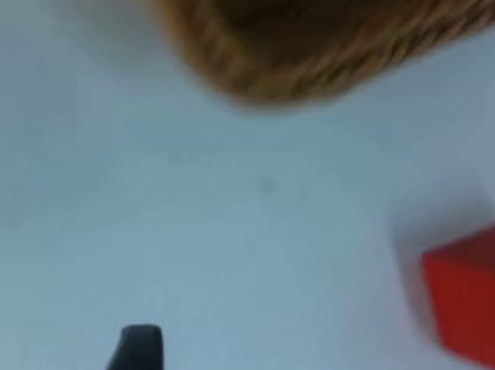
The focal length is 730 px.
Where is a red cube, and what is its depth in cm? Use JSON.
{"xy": [484, 295], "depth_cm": 28.5}
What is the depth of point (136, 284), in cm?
27.8
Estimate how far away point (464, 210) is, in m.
0.32
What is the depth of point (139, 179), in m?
0.28
